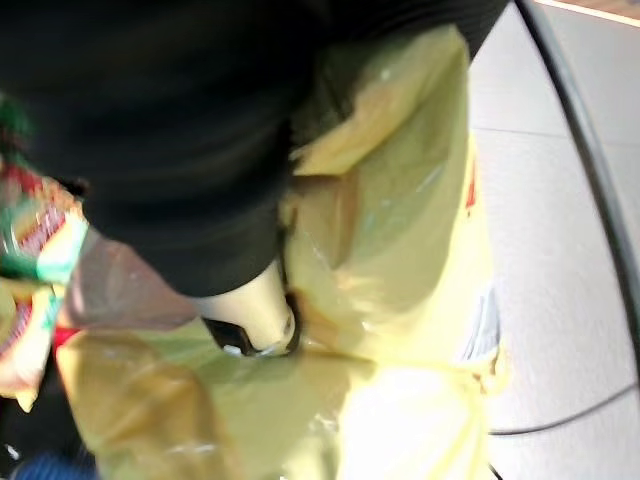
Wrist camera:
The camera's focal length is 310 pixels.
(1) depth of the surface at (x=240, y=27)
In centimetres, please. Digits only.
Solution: 6.3
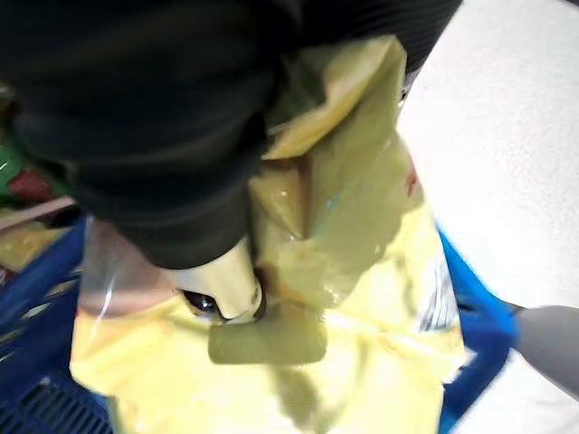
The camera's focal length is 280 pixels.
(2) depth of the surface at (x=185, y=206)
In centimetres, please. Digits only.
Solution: 6.8
